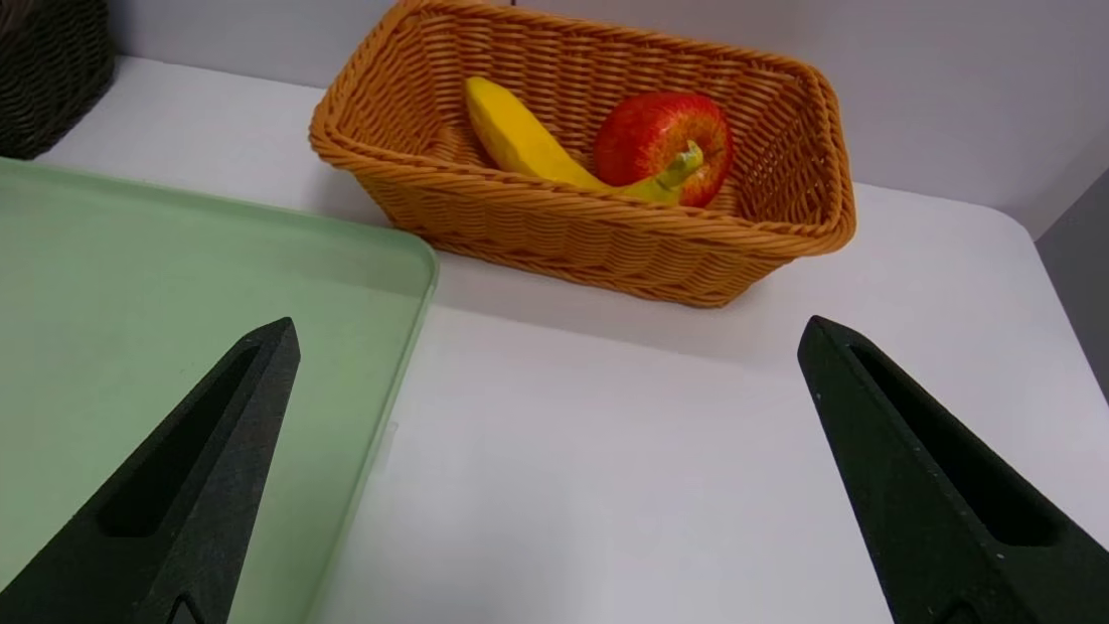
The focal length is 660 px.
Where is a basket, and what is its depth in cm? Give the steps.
Location: (586, 231)
Edges: (323, 97), (856, 206)
Apparent span = √((856 − 323)² + (206 − 97)²) = 544 px
Actual span ≈ 29.7 cm
Distance = focal length × actual span ÷ apparent span = 660 × 29.7 ÷ 544 = 36.0 cm
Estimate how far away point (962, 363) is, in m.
0.395
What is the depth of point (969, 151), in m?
0.465
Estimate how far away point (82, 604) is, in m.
0.064
